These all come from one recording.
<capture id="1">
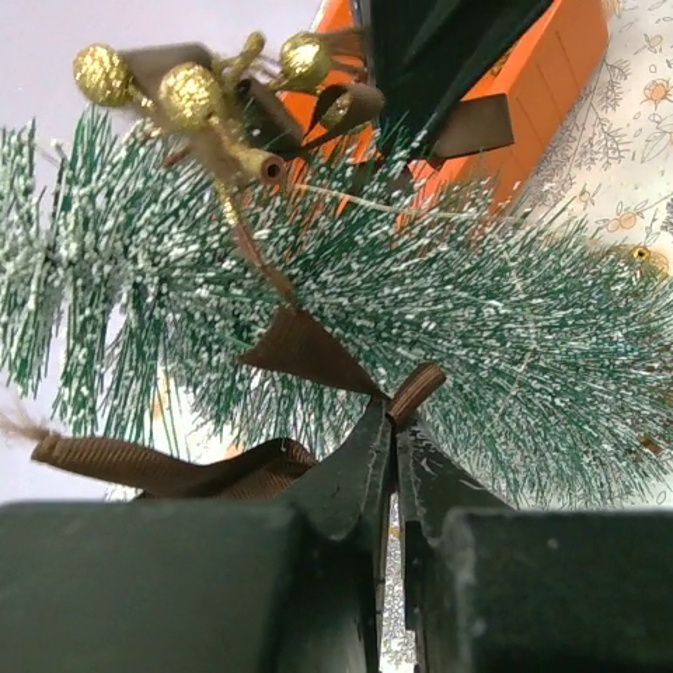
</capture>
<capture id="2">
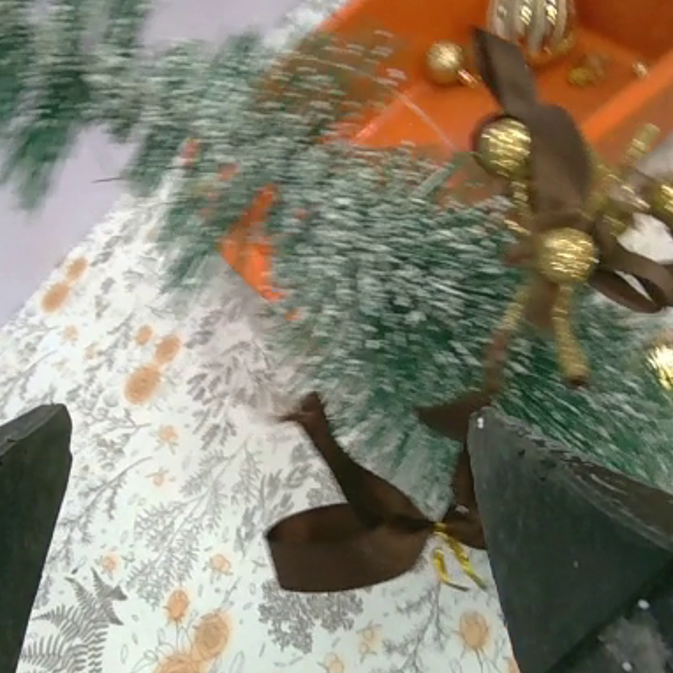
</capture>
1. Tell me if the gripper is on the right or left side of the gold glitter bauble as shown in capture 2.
left
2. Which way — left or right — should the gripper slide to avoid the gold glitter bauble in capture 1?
right
